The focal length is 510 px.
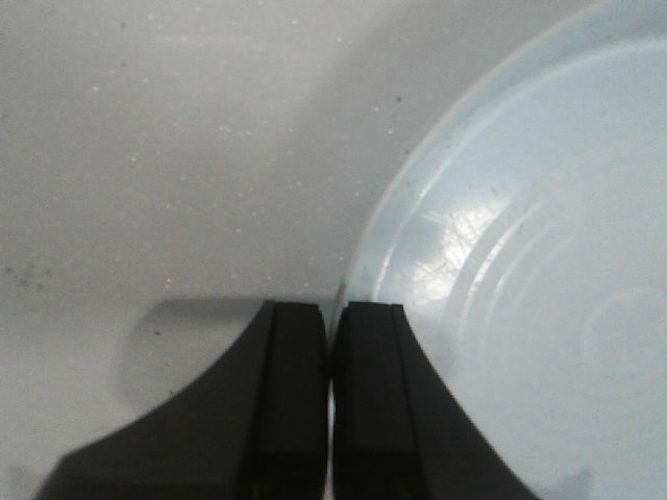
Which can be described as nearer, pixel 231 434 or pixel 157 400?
pixel 231 434

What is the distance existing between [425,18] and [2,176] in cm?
10.1

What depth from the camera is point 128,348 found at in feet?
0.42

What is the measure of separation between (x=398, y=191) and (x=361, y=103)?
0.076 ft

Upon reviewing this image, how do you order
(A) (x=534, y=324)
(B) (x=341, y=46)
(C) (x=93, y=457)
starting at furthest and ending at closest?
1. (A) (x=534, y=324)
2. (B) (x=341, y=46)
3. (C) (x=93, y=457)

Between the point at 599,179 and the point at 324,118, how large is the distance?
72 mm

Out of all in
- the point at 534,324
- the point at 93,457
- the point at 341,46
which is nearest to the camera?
the point at 93,457

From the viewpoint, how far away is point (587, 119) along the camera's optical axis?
0.419 feet

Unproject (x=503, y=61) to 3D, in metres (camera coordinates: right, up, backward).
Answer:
(0.040, 0.039, -0.123)

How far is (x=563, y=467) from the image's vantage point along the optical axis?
15.0 centimetres

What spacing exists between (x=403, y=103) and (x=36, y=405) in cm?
11.8

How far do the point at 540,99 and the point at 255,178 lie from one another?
0.07 metres

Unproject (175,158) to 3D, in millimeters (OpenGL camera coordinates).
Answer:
(-37, 16, -118)

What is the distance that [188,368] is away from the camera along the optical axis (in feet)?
0.43

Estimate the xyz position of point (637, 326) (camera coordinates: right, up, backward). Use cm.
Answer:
(8.4, -2.8, -14.3)

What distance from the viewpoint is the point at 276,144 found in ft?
0.40

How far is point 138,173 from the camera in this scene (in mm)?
117

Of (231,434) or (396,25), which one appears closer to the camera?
(231,434)

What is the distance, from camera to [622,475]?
155 millimetres

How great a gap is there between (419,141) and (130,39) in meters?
0.07

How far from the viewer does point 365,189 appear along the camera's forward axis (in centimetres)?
12.7

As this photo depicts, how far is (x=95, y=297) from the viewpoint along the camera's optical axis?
12.4cm

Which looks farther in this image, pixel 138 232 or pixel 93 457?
pixel 138 232
